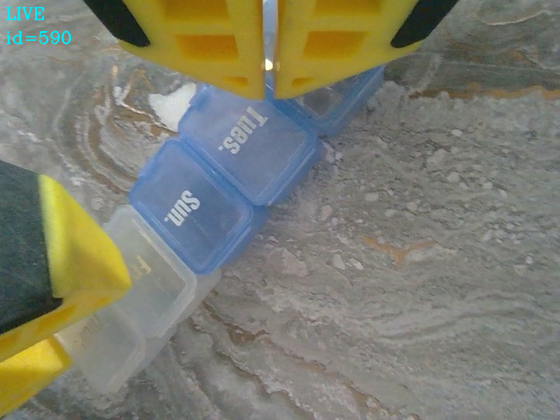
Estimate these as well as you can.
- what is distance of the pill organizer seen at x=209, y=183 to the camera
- I'd estimate 10.5cm.
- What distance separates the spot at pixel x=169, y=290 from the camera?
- 10.9cm or so.
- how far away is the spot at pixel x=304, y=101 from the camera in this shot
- I'd estimate 9.8cm.
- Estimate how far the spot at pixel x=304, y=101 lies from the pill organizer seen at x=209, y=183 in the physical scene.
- About 3.7cm, straight-line.
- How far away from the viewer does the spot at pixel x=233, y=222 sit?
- Approximately 10.1cm.
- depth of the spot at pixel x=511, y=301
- It's about 9.9cm away.
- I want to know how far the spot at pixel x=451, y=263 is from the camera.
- Roughly 10.4cm.
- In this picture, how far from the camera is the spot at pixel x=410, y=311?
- Its depth is about 10.7cm.
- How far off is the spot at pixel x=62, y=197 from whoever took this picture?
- 8.9cm or so.
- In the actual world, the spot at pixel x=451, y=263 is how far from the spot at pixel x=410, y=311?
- Roughly 1.9cm.
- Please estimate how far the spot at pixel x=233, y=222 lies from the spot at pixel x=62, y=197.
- About 4.5cm apart.
